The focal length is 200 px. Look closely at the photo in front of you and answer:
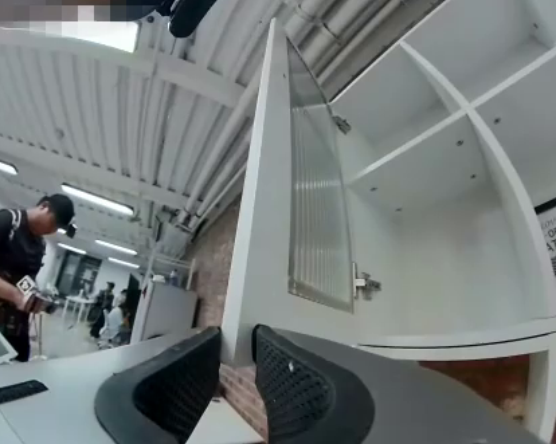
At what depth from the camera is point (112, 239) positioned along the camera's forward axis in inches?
137.73

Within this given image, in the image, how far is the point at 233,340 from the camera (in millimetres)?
100

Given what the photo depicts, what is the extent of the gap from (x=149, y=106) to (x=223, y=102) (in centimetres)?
78.5

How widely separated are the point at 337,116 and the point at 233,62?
1204mm

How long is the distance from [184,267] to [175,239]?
1.089 metres

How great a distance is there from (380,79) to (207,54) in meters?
1.321

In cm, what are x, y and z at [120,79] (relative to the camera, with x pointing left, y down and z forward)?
(127.6, -125.9, 120.6)

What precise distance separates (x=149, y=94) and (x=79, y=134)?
1258 millimetres

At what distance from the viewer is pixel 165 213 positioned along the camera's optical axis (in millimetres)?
3105

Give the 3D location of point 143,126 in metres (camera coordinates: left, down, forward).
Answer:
(1.334, -1.005, 1.680)

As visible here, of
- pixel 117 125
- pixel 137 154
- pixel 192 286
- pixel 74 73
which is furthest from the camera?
pixel 192 286

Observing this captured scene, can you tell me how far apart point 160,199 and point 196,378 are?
3084 mm

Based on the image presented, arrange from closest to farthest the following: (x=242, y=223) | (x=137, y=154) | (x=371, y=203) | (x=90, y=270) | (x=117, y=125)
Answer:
(x=242, y=223) → (x=371, y=203) → (x=117, y=125) → (x=137, y=154) → (x=90, y=270)

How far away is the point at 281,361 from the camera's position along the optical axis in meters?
0.080

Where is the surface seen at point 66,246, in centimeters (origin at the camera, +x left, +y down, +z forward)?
(429.7, 48.1, 279.2)

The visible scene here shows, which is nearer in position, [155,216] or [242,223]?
[242,223]

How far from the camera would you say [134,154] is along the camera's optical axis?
2.014 m

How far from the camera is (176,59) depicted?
44.65 inches

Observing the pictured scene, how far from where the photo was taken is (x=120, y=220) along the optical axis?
3167mm

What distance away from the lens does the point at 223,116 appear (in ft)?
5.415

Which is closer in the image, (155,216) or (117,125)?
(117,125)

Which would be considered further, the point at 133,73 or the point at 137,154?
the point at 137,154

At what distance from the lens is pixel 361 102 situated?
553 mm
